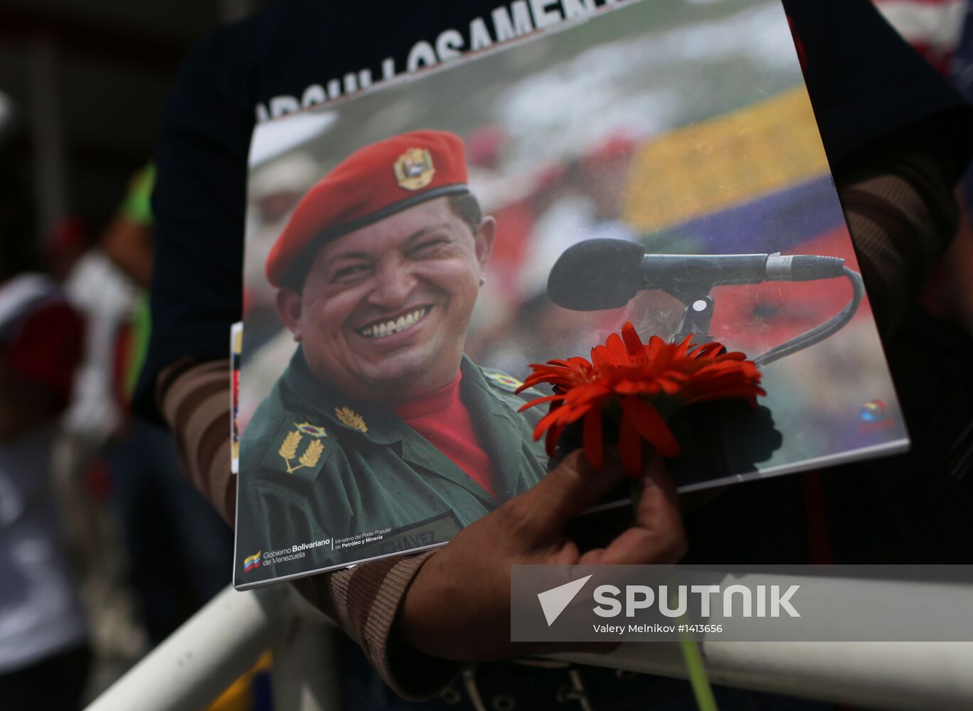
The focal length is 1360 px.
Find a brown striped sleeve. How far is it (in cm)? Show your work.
Pixel: (332, 591)
Endpoints: (160, 377), (437, 690)
Size in the image = √((437 − 160)² + (690 − 377)²) = 418 px
Actual size ≈ 24.0 cm
Depth = focal length × actual size / size in the image = 1360 × 24.0 / 418 = 78.1 cm
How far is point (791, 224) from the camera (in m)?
0.73
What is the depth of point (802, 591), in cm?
69.6
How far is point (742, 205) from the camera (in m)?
0.75
